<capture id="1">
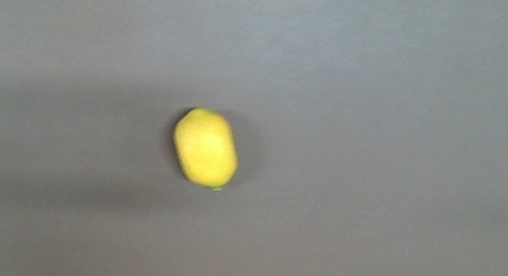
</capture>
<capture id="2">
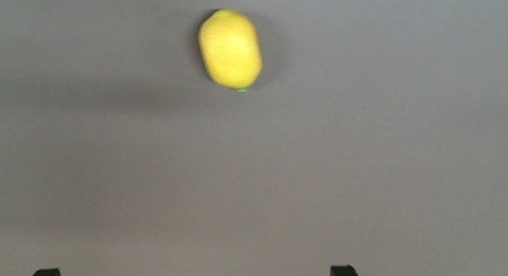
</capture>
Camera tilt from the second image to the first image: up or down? up
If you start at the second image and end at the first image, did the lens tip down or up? up
